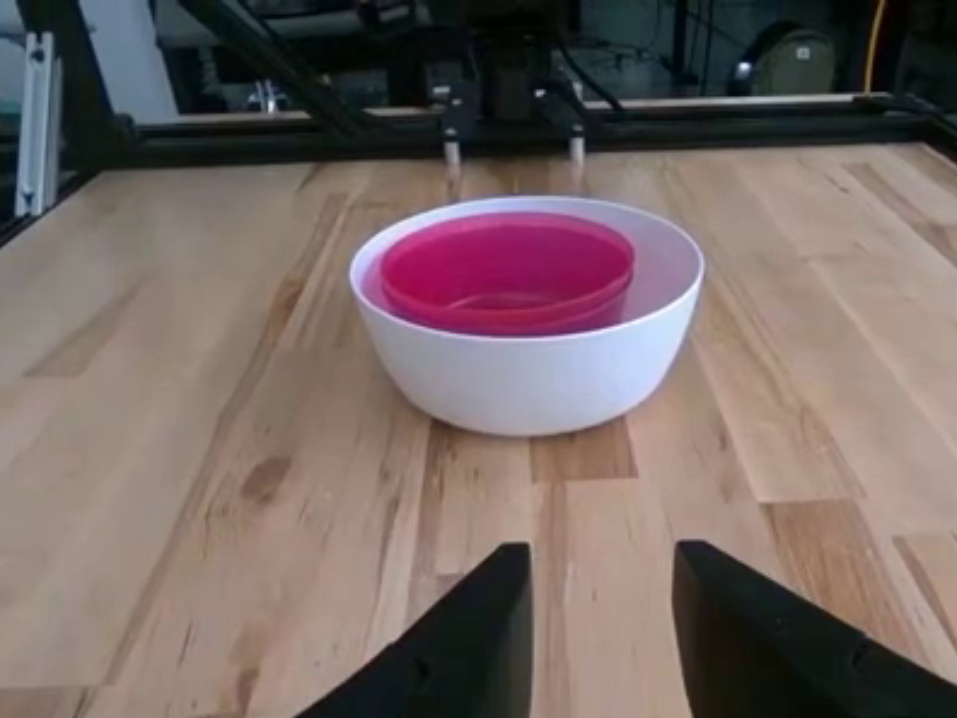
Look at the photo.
The white round plastic bowl @ (511, 385) is approximately fourteen centimetres in width.
The distance from the camera to the white round plastic bowl @ (511, 385) is thirty-two centimetres.
The depth of the red-pink bowl @ (511, 274) is forty-three centimetres.
From the red-pink bowl @ (511, 274) to the white round plastic bowl @ (511, 385) it is thirteen centimetres.
